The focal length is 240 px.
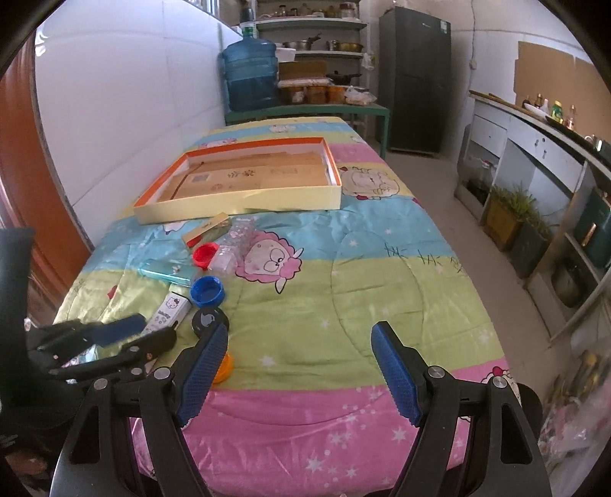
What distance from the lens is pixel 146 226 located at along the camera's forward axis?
0.29 m

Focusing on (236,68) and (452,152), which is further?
(452,152)

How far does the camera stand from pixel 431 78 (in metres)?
1.36

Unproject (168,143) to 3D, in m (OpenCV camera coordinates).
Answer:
(-0.355, -0.316, 0.499)

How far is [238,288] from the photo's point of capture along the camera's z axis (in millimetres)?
210

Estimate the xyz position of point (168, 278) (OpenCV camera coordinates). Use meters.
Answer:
(-0.135, 0.017, 0.212)

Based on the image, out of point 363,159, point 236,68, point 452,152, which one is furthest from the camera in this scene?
point 452,152

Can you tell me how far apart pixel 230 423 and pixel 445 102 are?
252.6 cm

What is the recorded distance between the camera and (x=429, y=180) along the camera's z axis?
152.6 cm

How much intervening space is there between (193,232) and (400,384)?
24.9cm

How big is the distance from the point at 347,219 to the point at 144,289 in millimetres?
245

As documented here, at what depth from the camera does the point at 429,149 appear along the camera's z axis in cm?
188.0

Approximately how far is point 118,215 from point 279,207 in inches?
12.25

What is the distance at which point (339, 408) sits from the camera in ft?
0.43

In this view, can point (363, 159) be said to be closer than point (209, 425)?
No

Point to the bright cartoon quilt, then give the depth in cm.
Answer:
(344, 291), 20.3 cm

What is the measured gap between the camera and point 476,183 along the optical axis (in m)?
1.16

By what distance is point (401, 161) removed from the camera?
70.19 inches
